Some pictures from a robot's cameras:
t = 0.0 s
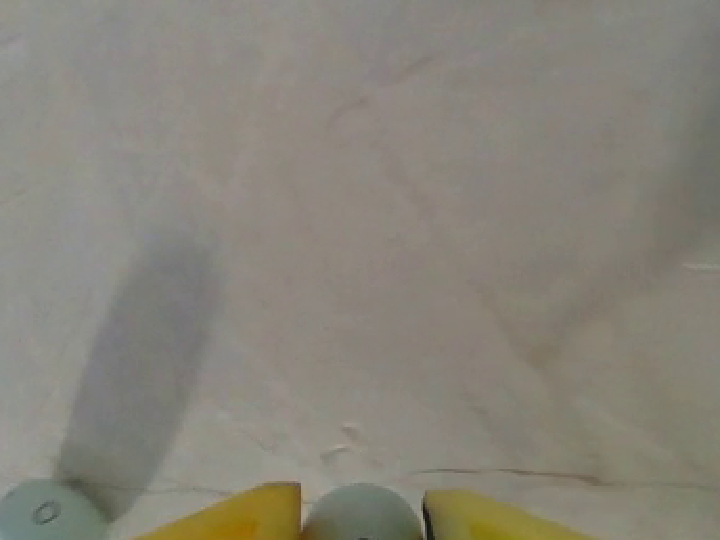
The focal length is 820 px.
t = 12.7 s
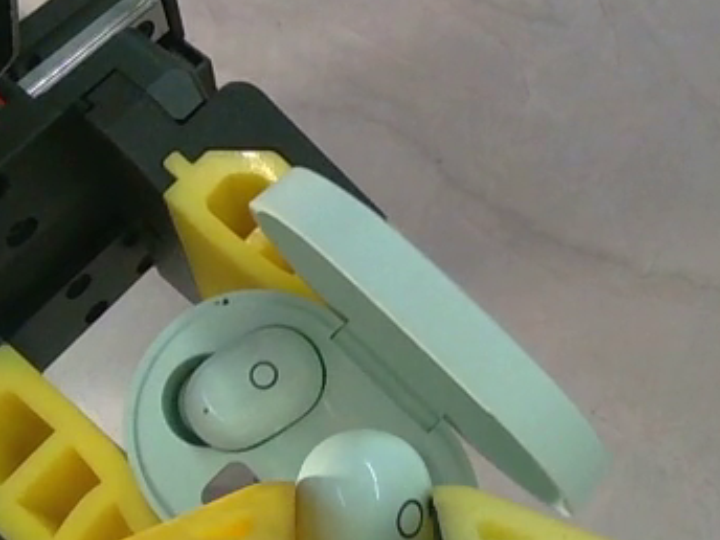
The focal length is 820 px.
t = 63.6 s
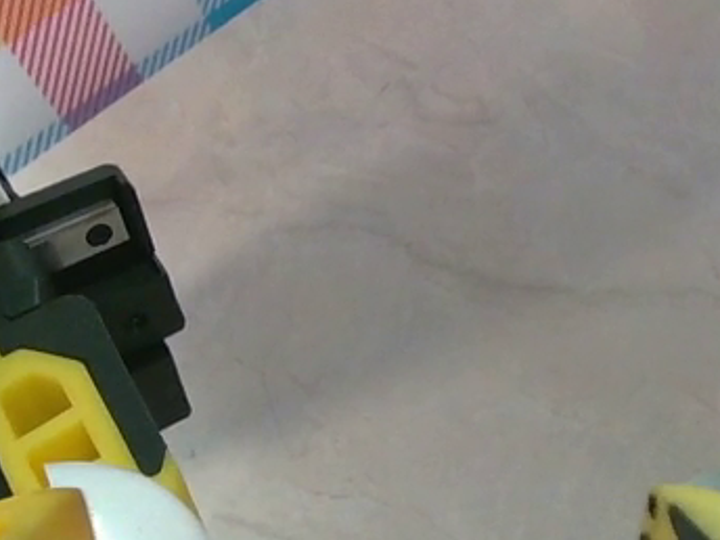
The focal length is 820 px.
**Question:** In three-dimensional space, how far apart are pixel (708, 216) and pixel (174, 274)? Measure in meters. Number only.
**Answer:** 0.343

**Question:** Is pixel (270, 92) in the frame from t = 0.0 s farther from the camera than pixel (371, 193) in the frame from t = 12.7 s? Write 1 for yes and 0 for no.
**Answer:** 0

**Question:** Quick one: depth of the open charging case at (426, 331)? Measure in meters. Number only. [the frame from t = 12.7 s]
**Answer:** 0.095

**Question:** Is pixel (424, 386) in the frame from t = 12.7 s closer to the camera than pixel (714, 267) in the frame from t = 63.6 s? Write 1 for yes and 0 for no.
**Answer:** 1

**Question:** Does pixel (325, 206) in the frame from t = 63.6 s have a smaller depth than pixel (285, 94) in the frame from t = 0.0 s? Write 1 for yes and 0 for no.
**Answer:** 0

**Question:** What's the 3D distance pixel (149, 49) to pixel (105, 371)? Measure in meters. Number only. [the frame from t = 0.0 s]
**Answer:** 0.057

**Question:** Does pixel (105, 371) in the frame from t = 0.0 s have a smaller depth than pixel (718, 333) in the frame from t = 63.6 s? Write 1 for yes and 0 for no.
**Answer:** 1

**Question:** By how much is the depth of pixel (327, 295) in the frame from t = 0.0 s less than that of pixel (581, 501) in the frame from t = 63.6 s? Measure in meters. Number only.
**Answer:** 0.265

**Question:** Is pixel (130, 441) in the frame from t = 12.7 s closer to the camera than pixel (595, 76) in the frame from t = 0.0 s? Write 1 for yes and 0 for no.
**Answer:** 0

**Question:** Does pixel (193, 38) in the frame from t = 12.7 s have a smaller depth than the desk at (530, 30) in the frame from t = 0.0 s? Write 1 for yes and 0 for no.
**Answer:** 0

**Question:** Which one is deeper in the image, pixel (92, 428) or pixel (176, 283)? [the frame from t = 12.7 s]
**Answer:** pixel (176, 283)

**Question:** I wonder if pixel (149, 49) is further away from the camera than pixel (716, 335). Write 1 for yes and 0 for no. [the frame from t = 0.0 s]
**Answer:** 1

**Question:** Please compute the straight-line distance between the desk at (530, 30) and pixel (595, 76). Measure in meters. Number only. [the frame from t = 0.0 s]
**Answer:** 0.010

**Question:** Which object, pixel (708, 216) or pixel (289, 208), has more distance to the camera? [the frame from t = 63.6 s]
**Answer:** pixel (289, 208)

